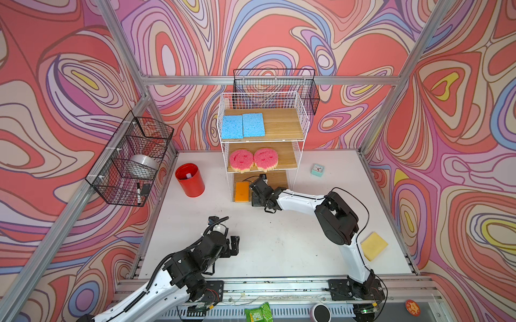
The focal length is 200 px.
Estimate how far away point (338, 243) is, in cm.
56.3
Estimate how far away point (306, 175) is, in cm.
112.0
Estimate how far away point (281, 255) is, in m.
0.839
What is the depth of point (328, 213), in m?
0.544
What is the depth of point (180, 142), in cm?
122.0
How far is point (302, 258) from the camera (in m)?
0.827
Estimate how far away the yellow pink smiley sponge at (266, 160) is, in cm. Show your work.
True span ≈ 10.3 cm
Opposite edges: (254, 160), (279, 160)
Span in pixels = 279 − 254 = 25 px
Depth = focal length × true span / span in pixels = 200 × 10.3 / 25 = 82.4 cm
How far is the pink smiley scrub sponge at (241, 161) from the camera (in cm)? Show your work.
True span ≈ 9.7 cm
Opposite edges: (229, 161), (253, 161)
Span in pixels = 253 − 229 = 24 px
Depth = focal length × true span / span in pixels = 200 × 9.7 / 24 = 80.8 cm
